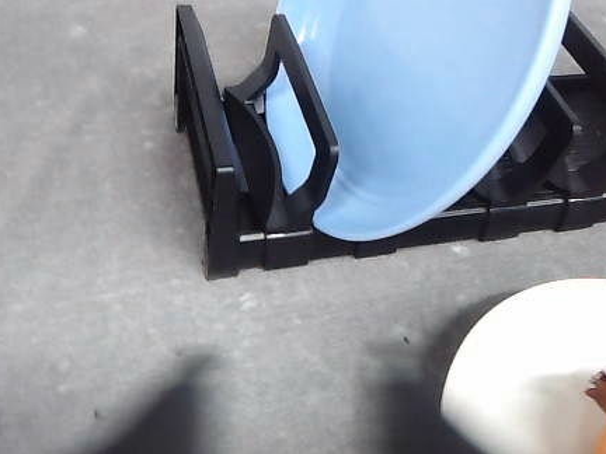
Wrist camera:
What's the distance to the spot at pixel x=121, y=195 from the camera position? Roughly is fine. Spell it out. Three hundred forty-seven millimetres.
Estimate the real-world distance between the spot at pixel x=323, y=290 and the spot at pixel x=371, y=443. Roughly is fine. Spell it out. Two hundred thirty-nine millimetres.
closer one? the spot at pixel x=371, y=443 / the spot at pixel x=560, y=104 The spot at pixel x=371, y=443.
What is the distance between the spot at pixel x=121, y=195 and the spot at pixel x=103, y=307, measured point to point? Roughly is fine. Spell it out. Seventy-one millimetres.
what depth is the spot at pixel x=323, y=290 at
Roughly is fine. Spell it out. Three hundred twenty-nine millimetres.
